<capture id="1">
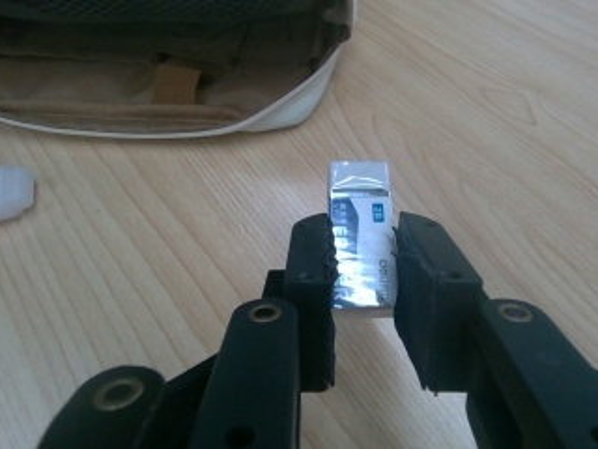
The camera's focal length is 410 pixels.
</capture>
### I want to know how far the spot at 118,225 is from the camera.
18.4 cm

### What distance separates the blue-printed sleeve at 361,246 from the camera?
9.0 cm

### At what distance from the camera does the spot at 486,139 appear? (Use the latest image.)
18.0 cm

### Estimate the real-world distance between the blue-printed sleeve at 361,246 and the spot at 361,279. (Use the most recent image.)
0.7 cm

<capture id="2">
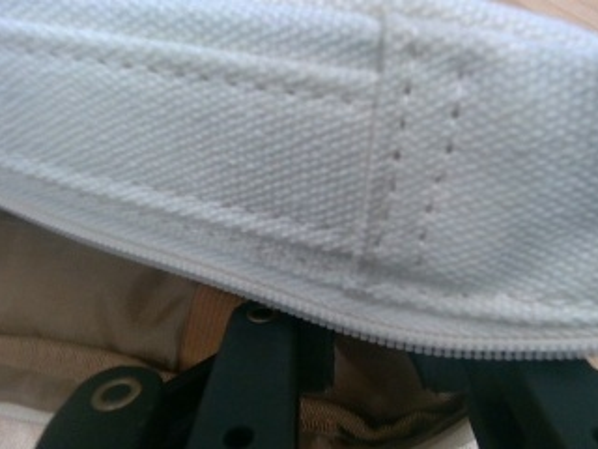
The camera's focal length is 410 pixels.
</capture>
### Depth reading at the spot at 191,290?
10.1 cm

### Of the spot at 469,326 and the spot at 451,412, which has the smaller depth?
the spot at 469,326

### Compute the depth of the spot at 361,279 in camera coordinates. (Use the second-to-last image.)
8.7 cm

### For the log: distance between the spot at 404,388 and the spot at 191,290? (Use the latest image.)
5.4 cm

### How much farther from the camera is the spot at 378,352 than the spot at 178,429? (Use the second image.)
2.2 cm

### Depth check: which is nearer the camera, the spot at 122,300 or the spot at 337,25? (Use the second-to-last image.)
the spot at 122,300

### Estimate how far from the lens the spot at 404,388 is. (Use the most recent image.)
8.6 cm

